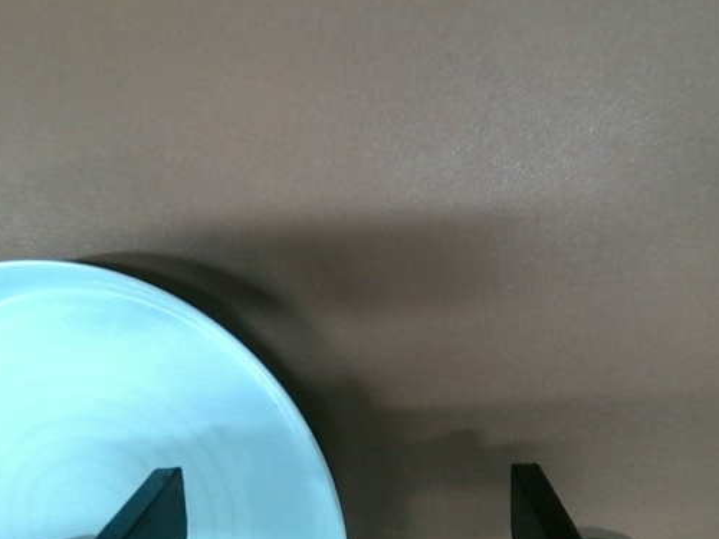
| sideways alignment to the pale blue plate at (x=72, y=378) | Left: 9.2 cm |
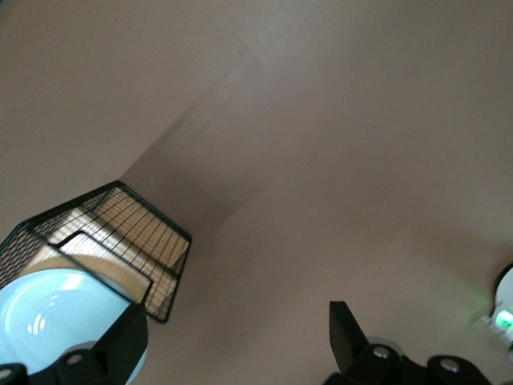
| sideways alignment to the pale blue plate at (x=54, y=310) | Left: 21.4 cm |
